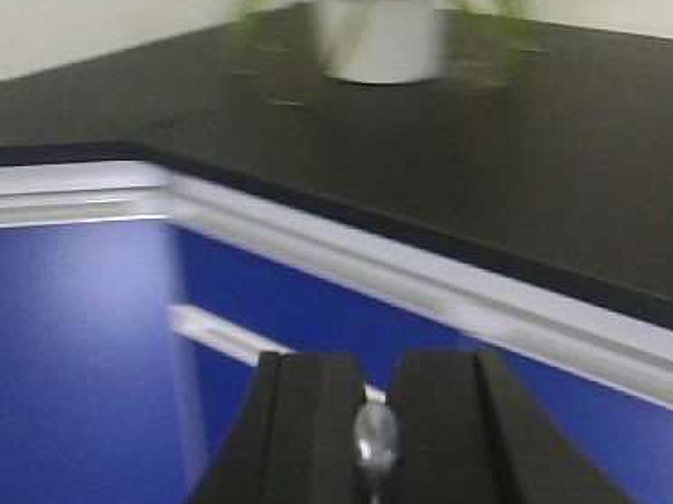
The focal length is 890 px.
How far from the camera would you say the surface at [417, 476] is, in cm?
approximately 9.2 centimeters

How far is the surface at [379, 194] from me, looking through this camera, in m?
approximately 0.784 meters

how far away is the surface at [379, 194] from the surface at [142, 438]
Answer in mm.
approximately 465 millimeters

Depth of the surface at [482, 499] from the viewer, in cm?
approximately 9.0 centimeters

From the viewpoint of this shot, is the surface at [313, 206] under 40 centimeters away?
no

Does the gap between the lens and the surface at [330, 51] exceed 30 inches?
yes

